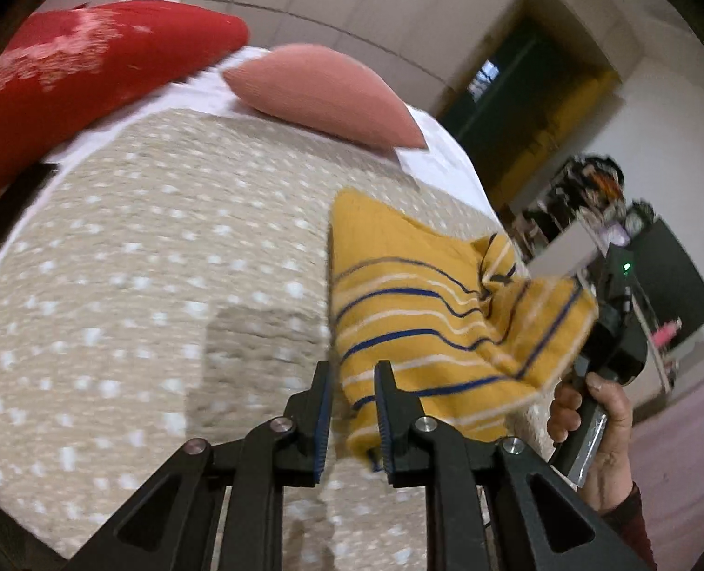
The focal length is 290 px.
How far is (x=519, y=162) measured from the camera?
2172 millimetres

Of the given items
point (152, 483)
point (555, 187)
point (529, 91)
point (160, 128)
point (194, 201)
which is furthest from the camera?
point (529, 91)

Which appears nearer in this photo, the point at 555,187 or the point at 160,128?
the point at 160,128

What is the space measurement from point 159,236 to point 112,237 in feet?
0.173

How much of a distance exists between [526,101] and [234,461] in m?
3.360

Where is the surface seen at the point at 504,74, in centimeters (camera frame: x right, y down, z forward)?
(159.8, -225.9, 210.9)

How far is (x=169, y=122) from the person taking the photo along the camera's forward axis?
1.086 ft

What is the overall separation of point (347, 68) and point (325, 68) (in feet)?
0.167

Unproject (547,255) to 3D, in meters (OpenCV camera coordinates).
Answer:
(1.244, -0.203, 1.518)

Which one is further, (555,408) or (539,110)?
(539,110)

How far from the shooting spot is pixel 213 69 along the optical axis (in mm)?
570

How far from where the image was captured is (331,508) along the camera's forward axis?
15.9cm

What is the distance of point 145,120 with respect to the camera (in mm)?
314

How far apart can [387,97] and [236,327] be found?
1.625 feet

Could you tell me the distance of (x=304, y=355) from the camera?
0.230m

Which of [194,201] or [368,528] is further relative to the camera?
[194,201]

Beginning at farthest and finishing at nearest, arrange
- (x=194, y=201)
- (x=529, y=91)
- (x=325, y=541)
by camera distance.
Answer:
1. (x=529, y=91)
2. (x=194, y=201)
3. (x=325, y=541)

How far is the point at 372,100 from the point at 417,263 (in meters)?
0.379

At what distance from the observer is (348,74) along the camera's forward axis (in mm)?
433

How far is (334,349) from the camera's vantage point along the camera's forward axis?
24.6 cm

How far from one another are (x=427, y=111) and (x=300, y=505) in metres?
2.268

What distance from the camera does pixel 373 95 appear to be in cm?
45.2

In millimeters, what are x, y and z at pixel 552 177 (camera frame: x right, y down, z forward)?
(1671, -926, 1859)
